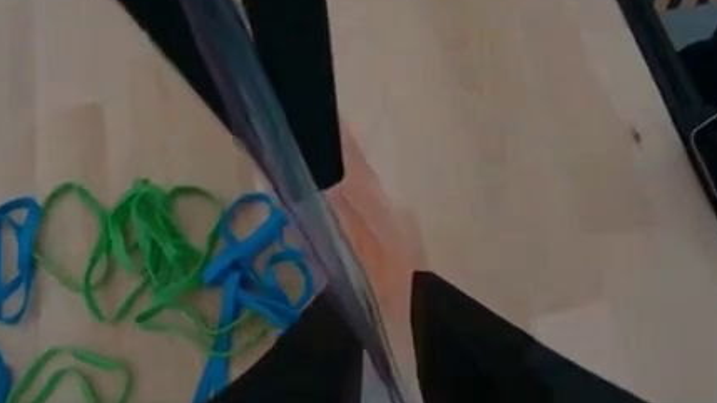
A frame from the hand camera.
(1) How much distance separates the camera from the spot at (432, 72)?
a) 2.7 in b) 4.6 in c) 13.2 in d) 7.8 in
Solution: c)
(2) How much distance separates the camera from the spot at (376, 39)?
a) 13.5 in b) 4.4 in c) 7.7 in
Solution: a)
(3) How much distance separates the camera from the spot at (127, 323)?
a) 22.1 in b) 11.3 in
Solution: b)
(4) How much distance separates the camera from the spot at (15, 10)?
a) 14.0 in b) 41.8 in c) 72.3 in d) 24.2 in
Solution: a)
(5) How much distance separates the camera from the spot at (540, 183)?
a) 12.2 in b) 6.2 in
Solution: a)
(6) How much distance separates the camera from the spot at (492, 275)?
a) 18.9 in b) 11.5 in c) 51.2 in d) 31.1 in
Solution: b)
